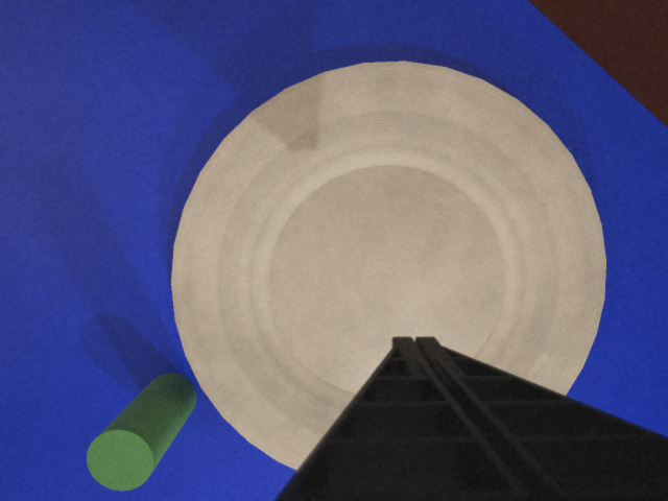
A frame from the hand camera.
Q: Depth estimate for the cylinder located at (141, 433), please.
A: 7.3 inches
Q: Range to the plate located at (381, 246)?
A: 9.1 inches
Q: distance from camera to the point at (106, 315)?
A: 9.4 inches
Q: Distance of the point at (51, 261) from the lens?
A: 9.2 inches
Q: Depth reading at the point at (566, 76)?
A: 8.9 inches
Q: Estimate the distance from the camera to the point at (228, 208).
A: 8.6 inches
